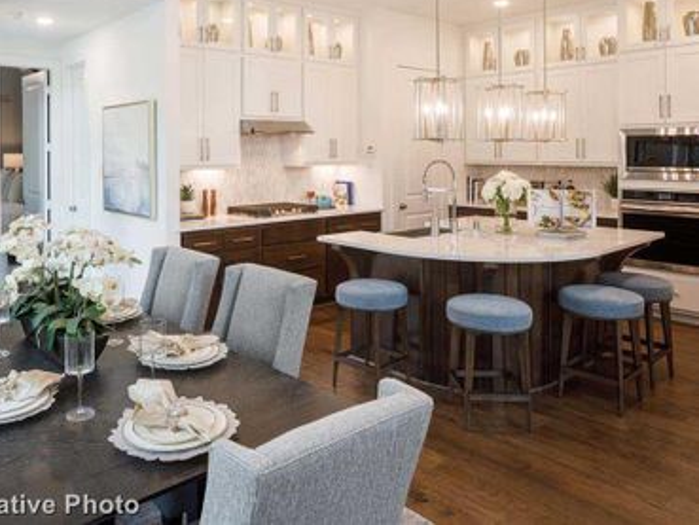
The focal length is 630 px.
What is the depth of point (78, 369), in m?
1.762
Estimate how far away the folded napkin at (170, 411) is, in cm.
161.1
